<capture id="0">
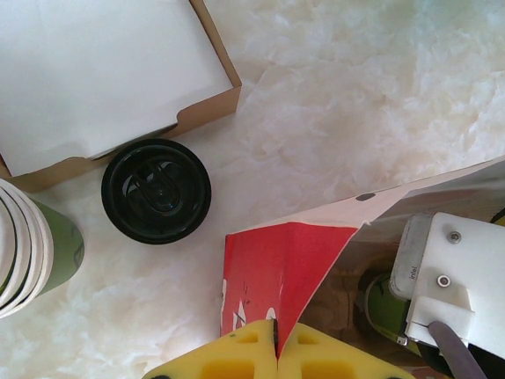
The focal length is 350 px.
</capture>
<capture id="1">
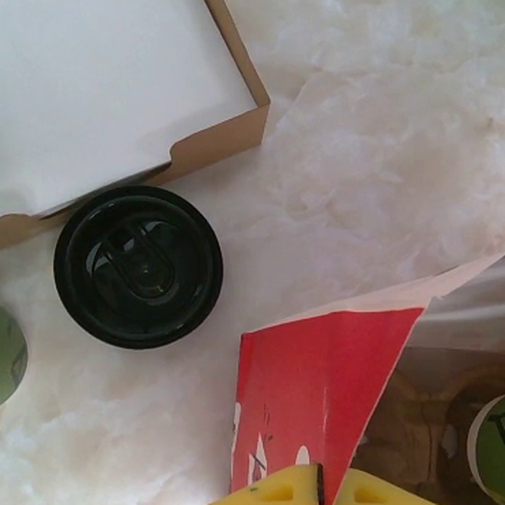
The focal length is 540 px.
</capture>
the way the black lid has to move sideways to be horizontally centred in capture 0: right.
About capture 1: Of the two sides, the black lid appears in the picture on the left.
